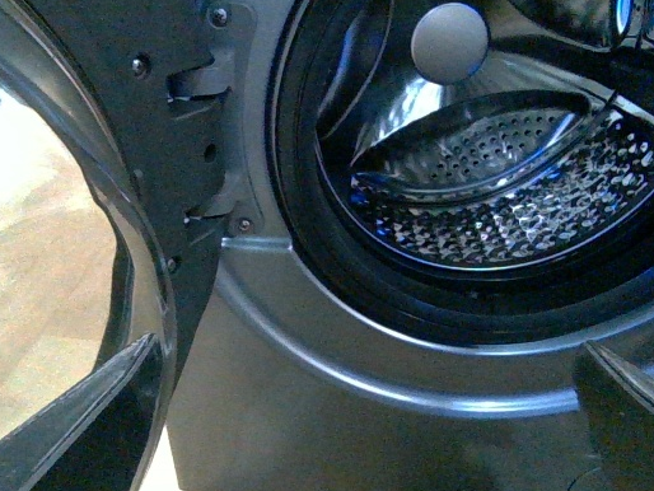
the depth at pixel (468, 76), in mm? 753
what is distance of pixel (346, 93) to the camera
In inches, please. 29.9
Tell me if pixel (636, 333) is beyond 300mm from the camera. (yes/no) Yes.
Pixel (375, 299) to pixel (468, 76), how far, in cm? 47.1
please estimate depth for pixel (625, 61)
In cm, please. 70.7
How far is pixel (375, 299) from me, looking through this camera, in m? 0.423
